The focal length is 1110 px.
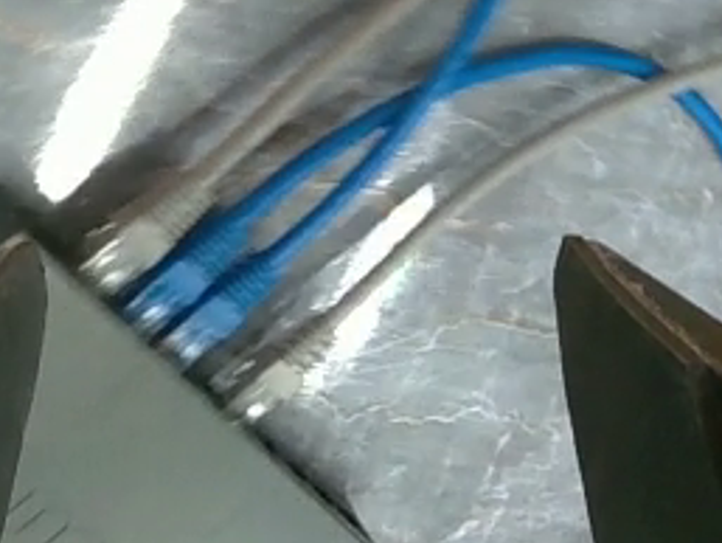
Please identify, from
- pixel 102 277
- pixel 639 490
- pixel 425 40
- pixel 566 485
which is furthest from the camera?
pixel 566 485

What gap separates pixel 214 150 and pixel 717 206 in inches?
6.83

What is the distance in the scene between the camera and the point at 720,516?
9.9cm

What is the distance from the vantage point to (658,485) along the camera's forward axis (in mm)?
116

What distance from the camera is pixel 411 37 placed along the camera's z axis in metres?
0.278

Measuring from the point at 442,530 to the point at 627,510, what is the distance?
258 mm

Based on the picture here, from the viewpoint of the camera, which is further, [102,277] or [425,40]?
[425,40]

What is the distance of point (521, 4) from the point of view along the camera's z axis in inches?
11.26

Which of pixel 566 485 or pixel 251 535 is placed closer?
pixel 251 535

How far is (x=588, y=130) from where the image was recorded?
318 mm

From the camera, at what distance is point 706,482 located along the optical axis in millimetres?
102

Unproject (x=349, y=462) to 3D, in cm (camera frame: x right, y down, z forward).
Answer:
(-0.4, 5.7, 34.5)

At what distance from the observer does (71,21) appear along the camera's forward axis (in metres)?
0.239

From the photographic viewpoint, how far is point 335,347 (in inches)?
12.56

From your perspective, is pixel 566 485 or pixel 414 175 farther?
pixel 566 485

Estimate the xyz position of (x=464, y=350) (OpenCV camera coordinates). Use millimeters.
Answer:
(31, 23, 341)

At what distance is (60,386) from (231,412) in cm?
4.9

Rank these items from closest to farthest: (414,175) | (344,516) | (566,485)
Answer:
(414,175), (344,516), (566,485)

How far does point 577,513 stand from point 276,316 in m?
0.159

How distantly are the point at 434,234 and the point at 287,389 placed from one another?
2.33 inches

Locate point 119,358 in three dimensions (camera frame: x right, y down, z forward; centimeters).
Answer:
(-5.7, 2.0, 26.2)

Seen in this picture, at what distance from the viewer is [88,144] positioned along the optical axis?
25.6 cm

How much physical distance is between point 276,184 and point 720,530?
18.8 cm
